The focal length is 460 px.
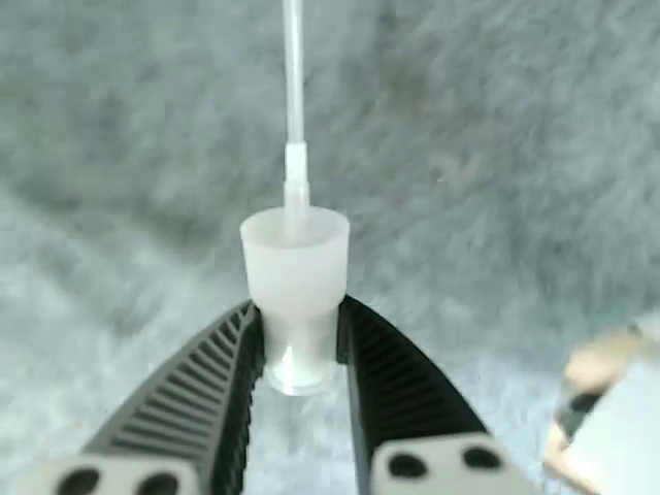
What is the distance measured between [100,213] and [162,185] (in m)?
0.02

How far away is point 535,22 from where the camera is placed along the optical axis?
0.12 meters

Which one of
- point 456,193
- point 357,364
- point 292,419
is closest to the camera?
point 357,364

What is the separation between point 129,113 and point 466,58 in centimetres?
9.2

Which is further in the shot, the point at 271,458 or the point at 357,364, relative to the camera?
the point at 271,458

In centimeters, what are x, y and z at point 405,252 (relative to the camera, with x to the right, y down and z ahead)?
(2.5, 0.0, 15.1)

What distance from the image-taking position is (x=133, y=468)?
72 millimetres

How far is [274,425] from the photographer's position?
19.0 cm

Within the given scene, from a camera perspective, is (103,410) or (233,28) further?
(103,410)

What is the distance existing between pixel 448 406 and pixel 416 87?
0.272 ft

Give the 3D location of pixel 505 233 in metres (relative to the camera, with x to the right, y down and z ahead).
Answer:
(0.057, -0.006, 0.149)

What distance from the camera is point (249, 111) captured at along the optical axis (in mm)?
129

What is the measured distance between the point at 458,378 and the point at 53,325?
14.6 cm

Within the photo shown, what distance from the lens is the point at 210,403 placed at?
0.293ft

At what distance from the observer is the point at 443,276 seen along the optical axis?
0.16m

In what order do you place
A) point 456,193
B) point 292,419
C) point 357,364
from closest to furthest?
point 357,364
point 456,193
point 292,419

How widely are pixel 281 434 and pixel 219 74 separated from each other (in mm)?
141

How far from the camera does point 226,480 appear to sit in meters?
0.08

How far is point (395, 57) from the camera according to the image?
12.3 centimetres

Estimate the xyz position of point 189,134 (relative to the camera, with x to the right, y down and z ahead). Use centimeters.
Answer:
(-3.9, -3.3, 13.1)

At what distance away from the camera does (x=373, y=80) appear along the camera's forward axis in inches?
4.92

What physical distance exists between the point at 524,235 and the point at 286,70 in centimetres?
8.9
